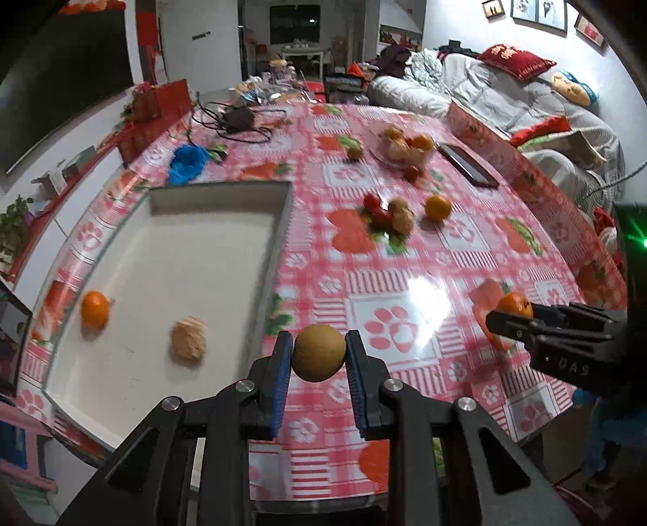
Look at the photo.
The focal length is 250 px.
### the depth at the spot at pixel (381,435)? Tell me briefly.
0.064 meters.

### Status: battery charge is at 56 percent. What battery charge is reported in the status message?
56 percent

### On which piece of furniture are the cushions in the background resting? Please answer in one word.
Sofa

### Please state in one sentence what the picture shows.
The picture shows a robotic gripper working over a cloth-covered table in a home interior.

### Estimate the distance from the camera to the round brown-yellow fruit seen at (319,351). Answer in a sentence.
It's roughly 0.100 meters from the lens.

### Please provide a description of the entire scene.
A black robotic gripper holds a round brown object above a table covered with a red and white patterned cloth. The table holds a shallow tray, a bowl, a dark handheld device, a black cable and various small round items resembling fruit. A sofa with cushions and a large dark screen are visible in the surrounding room.

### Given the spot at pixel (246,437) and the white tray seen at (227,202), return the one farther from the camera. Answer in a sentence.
The white tray seen at (227,202) is deeper.

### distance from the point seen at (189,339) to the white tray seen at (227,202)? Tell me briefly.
~0.181 meters

